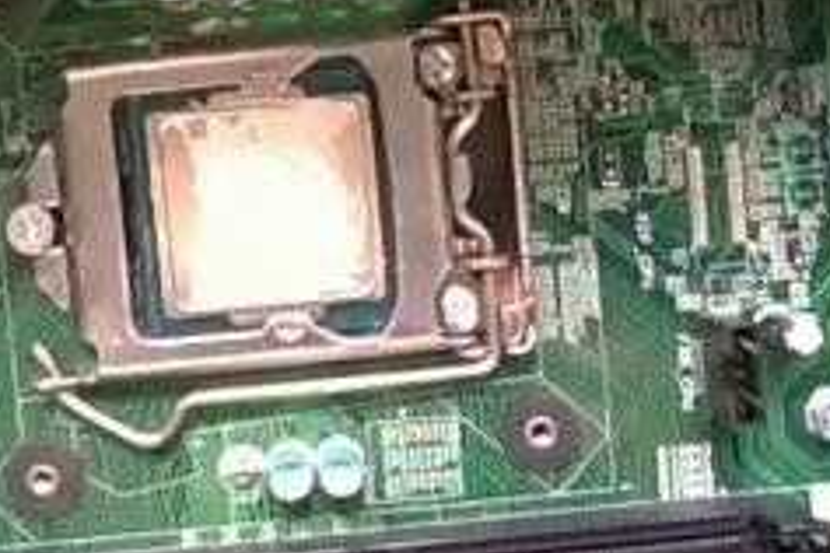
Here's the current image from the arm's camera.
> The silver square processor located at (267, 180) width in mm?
33 mm
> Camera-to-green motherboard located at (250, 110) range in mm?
200 mm
